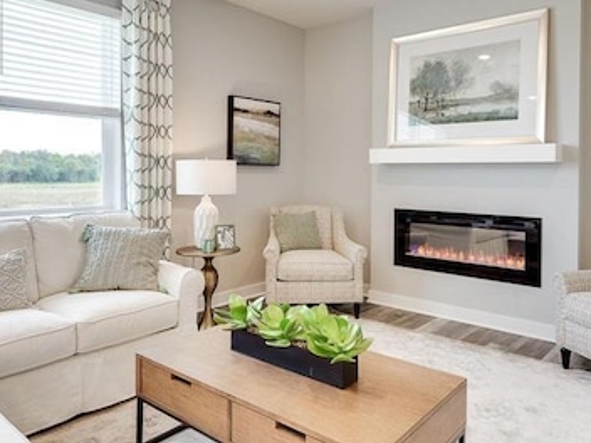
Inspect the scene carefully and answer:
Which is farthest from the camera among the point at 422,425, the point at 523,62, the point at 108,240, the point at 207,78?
the point at 207,78

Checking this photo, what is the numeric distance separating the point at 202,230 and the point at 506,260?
7.49 ft

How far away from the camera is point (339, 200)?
4.88 meters

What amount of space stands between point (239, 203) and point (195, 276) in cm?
167

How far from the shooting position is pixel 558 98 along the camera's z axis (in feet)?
11.1

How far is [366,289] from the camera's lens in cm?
465

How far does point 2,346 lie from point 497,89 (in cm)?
347

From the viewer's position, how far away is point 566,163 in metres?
3.40

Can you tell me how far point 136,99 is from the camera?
11.6 ft

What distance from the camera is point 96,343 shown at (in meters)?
2.50

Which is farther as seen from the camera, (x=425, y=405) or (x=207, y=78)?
(x=207, y=78)

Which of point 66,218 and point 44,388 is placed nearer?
point 44,388

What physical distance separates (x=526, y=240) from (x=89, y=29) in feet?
11.4

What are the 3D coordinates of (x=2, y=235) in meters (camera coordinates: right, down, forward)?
(-1.57, 0.07, 2.72)

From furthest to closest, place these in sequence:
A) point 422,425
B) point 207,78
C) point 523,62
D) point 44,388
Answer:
point 207,78, point 523,62, point 44,388, point 422,425

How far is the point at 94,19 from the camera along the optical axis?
11.3ft

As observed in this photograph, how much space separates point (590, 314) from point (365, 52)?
116 inches

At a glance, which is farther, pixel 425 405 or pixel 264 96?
pixel 264 96

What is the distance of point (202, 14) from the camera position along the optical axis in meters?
4.05

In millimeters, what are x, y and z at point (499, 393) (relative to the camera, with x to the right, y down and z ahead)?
(1082, 902, 2673)

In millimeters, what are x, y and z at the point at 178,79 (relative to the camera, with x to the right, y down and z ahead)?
(-931, -1144, 3926)

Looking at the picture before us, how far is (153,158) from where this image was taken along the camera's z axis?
3673 millimetres

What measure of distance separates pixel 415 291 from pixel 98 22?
3.25 meters
